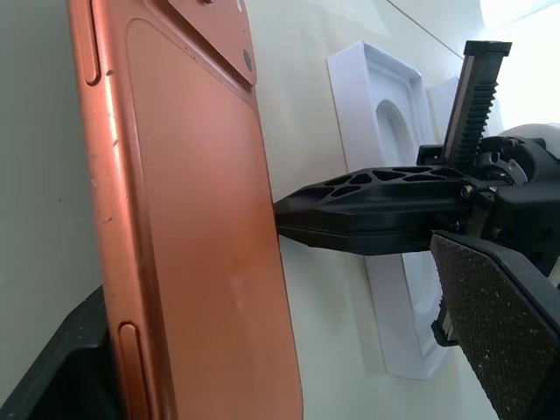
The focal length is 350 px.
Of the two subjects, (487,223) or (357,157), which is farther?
(357,157)

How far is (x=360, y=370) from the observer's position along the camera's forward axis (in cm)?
17.2

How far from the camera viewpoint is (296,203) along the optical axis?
0.129m

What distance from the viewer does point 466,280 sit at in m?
0.081

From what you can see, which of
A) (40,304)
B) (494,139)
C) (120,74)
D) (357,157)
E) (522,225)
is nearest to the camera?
(120,74)

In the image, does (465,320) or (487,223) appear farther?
(487,223)

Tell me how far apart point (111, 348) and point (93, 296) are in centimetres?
1.6

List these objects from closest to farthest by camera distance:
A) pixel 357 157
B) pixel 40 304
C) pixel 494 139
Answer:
pixel 40 304, pixel 494 139, pixel 357 157

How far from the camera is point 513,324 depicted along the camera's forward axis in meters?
0.063

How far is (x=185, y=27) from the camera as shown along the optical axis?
0.087 meters

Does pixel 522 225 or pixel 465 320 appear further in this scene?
pixel 522 225

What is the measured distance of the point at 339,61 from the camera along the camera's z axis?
19.6 cm

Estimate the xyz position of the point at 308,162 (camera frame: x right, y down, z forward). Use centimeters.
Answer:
(1.4, -2.5, 17.1)

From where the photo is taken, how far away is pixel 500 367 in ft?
0.220

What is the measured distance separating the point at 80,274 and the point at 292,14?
0.536 ft

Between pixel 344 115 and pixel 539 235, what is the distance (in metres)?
0.117

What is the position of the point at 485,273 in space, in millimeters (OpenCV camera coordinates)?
(44, 13, 73)

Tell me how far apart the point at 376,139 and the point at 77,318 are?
166mm

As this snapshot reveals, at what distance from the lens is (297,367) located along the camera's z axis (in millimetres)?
120

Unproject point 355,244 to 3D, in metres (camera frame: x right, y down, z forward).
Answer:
(0.027, 0.012, 0.125)

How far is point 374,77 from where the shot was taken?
0.225m

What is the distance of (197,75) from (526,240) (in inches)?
4.55

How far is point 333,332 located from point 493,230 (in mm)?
82
